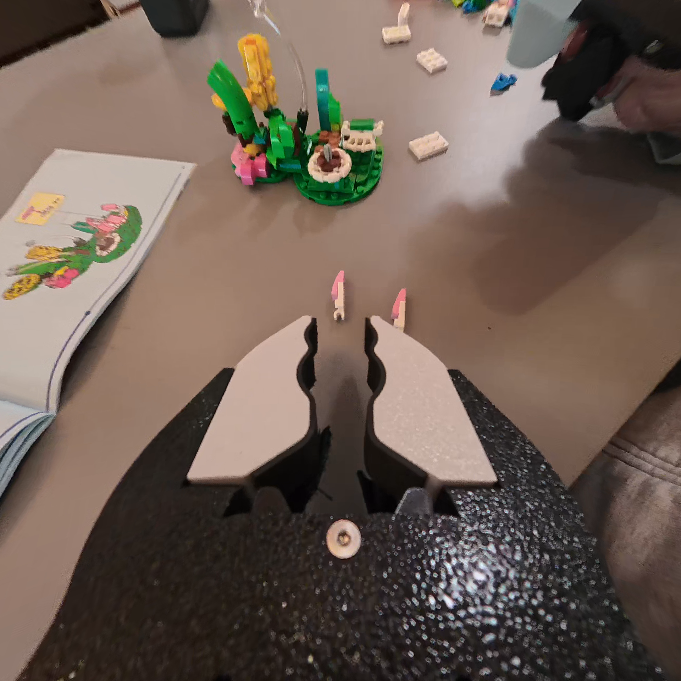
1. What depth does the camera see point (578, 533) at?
0.054 meters
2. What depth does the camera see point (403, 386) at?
0.087 meters
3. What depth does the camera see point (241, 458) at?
0.067 meters
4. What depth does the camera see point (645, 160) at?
0.197 meters
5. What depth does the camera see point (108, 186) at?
0.219 meters
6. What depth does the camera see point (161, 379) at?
0.160 meters
